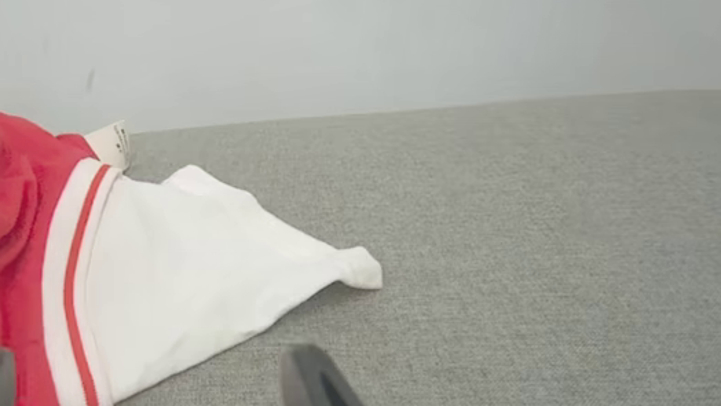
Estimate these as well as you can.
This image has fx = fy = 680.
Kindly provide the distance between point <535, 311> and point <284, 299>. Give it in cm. about 8.8cm
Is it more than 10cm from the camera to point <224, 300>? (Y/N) Y
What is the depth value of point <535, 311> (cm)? about 25.9cm
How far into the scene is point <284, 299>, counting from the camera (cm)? about 24.3cm
